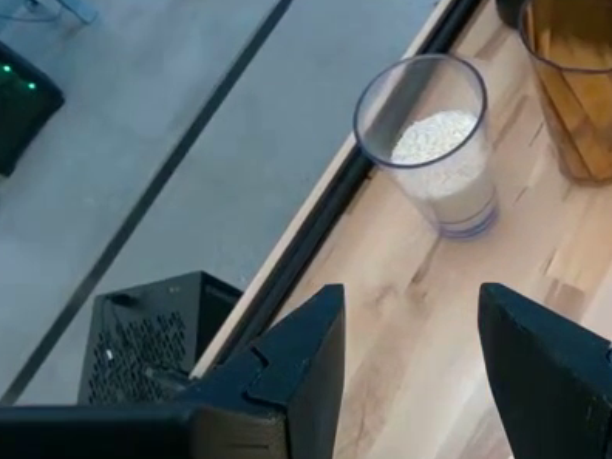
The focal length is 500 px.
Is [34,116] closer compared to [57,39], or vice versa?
[34,116]

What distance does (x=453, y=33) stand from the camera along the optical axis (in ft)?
1.667

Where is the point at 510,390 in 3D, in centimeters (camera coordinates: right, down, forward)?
(3.6, 2.8, 8.5)

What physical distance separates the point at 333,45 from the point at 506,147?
153.6 centimetres

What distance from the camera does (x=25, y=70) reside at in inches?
97.08

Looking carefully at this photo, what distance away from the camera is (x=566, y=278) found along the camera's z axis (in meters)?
0.368

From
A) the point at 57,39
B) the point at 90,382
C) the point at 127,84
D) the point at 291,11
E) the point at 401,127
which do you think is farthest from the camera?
the point at 57,39

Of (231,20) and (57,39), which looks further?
(57,39)

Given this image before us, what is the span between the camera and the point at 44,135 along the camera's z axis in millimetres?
2500

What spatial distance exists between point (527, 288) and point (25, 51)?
10.676 ft

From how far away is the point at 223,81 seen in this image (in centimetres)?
205.0

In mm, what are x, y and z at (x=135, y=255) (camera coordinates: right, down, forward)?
(-601, 92, 1871)

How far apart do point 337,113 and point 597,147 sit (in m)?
1.408

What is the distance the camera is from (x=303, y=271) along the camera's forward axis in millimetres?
476

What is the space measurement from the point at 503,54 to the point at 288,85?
1.454 metres

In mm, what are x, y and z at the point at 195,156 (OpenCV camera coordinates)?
(-408, -275, 1941)

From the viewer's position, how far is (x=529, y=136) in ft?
1.409

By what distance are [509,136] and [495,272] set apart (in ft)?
0.432

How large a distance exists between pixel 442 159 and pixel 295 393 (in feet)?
0.831

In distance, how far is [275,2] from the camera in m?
2.112

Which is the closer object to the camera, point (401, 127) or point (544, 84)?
point (544, 84)

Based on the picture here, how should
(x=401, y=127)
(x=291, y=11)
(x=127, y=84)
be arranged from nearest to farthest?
1. (x=401, y=127)
2. (x=291, y=11)
3. (x=127, y=84)

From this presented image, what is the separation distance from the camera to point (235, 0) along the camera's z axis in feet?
7.386
